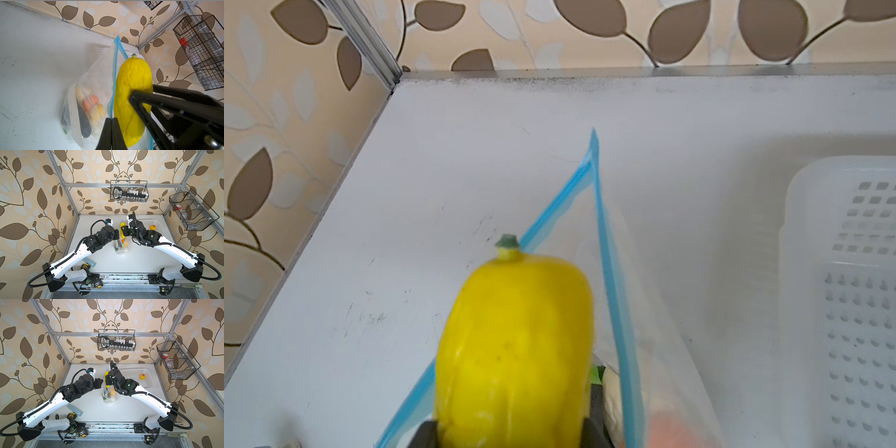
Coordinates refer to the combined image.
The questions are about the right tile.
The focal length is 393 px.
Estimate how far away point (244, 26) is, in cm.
58.0
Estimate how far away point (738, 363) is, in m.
0.356
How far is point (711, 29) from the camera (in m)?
0.507
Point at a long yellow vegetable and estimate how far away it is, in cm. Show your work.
Location: (514, 340)
Opposite edges: (434, 403), (586, 415)
Apparent size = sqrt((586 - 434)**2 + (415 - 403)**2) = 152 px
Actual size ~ 3.2 cm
Distance = focal length * actual size / apparent size = 393 * 3.2 / 152 = 8.3 cm
